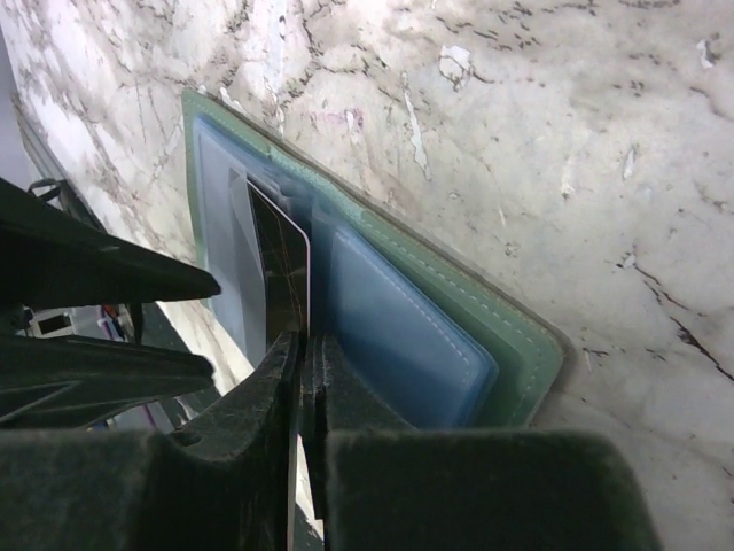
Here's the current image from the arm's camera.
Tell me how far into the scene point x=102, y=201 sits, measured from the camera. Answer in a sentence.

In camera coordinates, point x=102, y=201 has a depth of 36.7 cm.

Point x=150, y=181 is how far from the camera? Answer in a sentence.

The distance between the lens and point x=150, y=181 is 26.3 cm.

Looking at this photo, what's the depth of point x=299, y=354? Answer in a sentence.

Looking through the camera, point x=299, y=354 is about 13.1 cm away.

